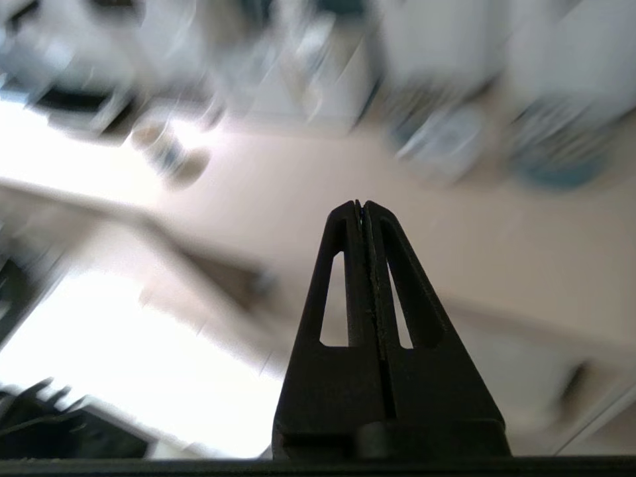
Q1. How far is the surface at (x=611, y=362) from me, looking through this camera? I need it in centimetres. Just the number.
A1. 47.2

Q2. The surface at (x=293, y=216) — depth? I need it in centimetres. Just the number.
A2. 65.6

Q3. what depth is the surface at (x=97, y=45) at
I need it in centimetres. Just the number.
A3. 88.4

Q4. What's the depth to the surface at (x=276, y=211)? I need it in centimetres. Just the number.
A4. 67.2

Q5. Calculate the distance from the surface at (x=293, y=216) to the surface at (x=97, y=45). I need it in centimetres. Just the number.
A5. 59.6

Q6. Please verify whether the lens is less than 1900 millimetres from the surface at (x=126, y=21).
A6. yes

